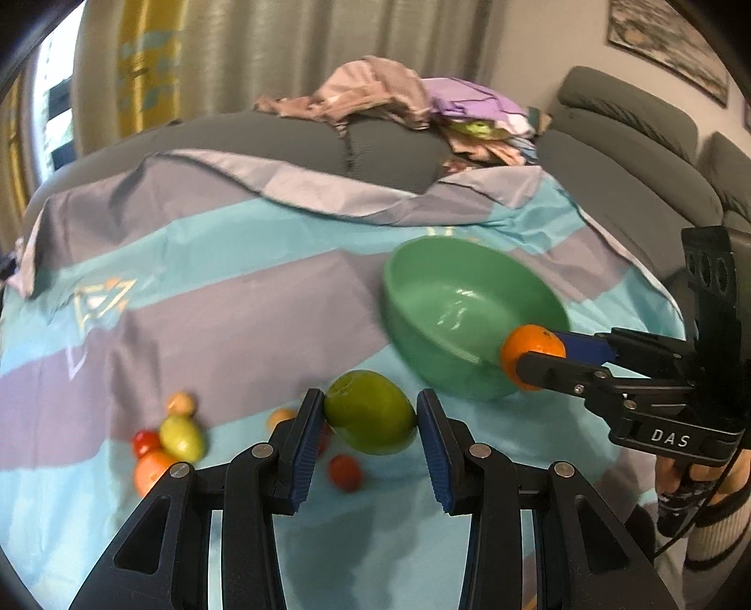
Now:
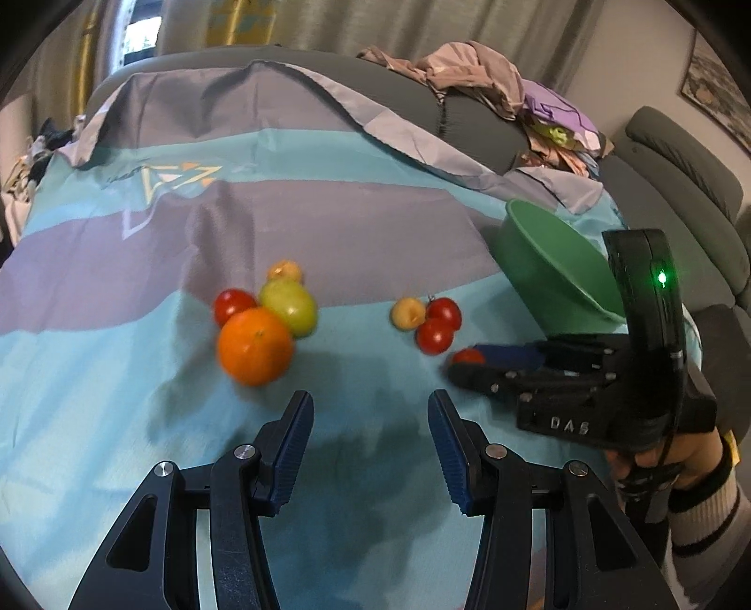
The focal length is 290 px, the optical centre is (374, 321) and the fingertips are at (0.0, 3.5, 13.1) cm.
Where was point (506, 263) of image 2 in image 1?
[396, 331]
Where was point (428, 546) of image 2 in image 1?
out of view
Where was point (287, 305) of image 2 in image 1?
[178, 441]
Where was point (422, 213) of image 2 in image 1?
[310, 290]
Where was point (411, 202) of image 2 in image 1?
[301, 281]
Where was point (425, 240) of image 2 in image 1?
[313, 325]
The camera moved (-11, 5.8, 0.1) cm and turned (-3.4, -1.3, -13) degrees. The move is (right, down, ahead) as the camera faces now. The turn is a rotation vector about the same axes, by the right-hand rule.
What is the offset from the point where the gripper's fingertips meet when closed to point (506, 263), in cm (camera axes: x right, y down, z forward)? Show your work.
In image 1: (396, 331)
Lens distortion: too large to triangulate
Estimated depth ≈ 26.9 cm
Right of the camera ≈ 13.5 cm
Down from the camera ≈ -6.0 cm
Offset = (right, down, depth) - fingertips = (13.5, -6.0, 26.9) - (0.0, 3.5, 13.1) = (13.5, -9.5, 13.8) cm
If I closed now, would that point be between the fingertips? no
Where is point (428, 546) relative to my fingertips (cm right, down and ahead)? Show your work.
In image 1: out of view, so can't triangulate
Estimated depth ≈ 12.0 cm
Right of the camera ≈ 2.9 cm
Down from the camera ≈ 12.2 cm
Offset = (right, down, depth) - fingertips = (2.9, 12.2, 12.0) - (0.0, 3.5, 13.1) = (2.9, 8.7, -1.1) cm
If I closed now, would that point be between the fingertips? no
